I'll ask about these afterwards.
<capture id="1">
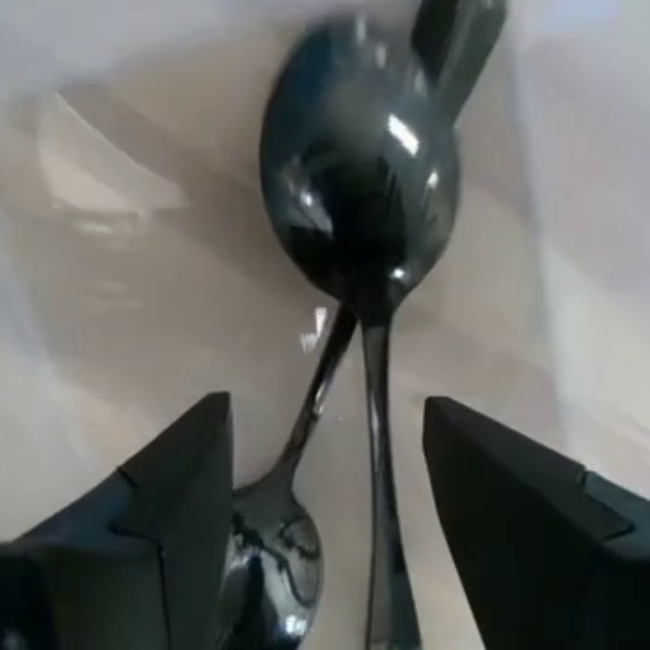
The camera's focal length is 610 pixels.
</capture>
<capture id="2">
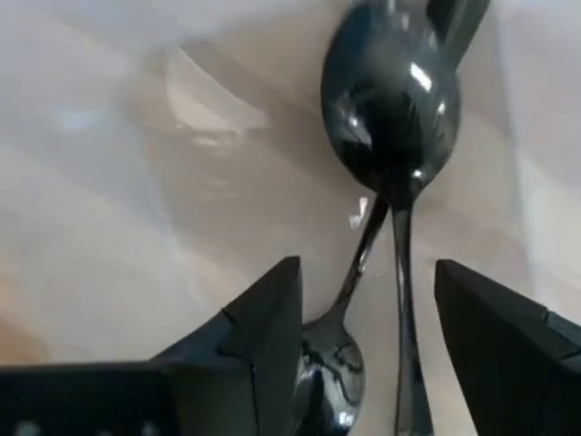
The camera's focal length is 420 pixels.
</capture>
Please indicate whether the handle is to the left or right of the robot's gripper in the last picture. right
